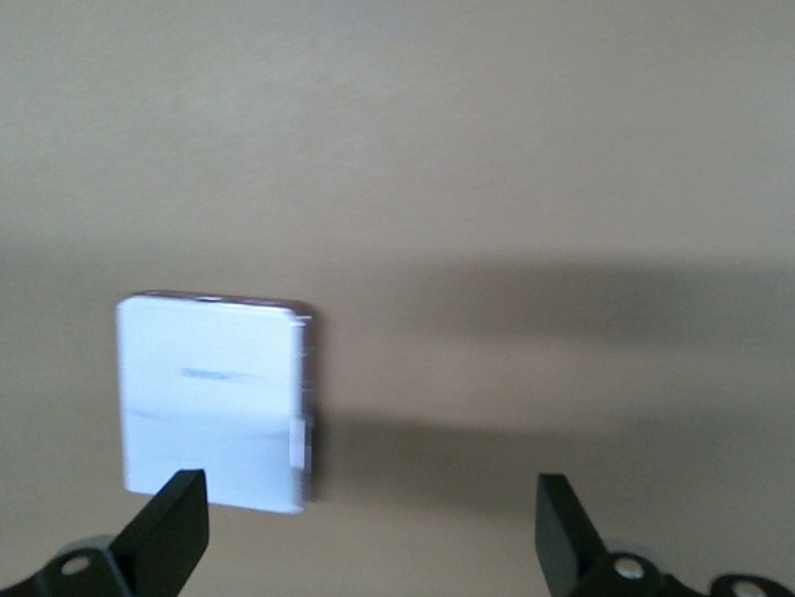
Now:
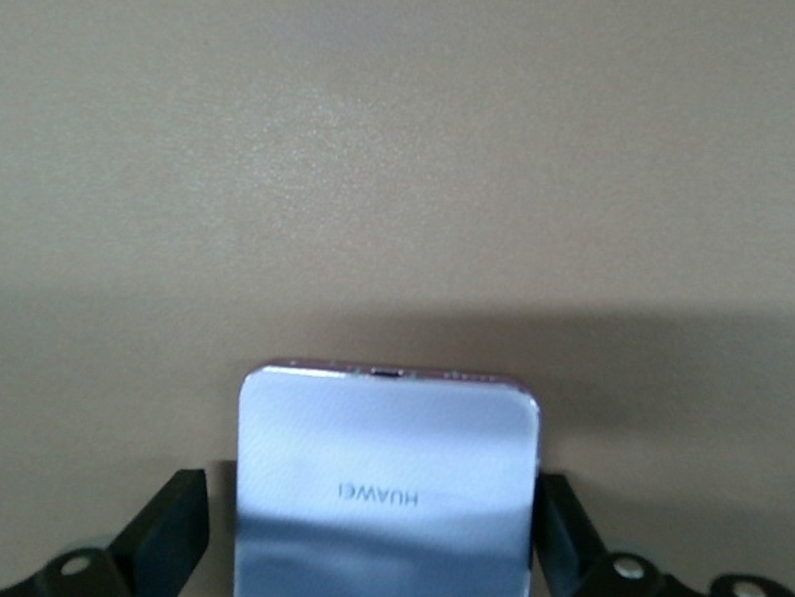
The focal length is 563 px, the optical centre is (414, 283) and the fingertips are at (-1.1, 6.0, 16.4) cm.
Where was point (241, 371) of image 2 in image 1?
[127, 298]
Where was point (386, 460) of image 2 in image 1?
[207, 353]
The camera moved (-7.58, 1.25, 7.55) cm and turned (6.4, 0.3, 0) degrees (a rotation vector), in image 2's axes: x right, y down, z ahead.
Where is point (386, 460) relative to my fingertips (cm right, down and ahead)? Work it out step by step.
Match in image 1: (207, 353)
Lens distortion: small
Corrected for the turn = (207, 353) rotated by (-6.4, -0.3, 0) degrees = (199, 418)
Disparity in x = 199 - 386 = -187 px
Pixels from centre = 199 - 414 = -215 px
Depth = (focal length * move right - pixels from centre * move ahead) / disparity = (563 * (-7.58) - (-215) * 7.55) / (-187) = (-4267.54 - (-1623.25)) / (-187) = -2644.29 / (-187) = 14.1 cm
Right of the camera = (x - centre x) * depth / focal length = (386 - 414) * 14.1 / 563 = -0.7 cm
Down from the camera = (y - centre y) * depth / focal length = (460 - 283) * 14.1 / 563 = 4.4 cm
Offset = (right, down, depth) - fingertips = (-0.7, 4.4, 14.1) - (-1.1, 6.0, 16.4) = (0.4, -1.6, -2.3) cm
Is that point where the fingertips would close? maybe
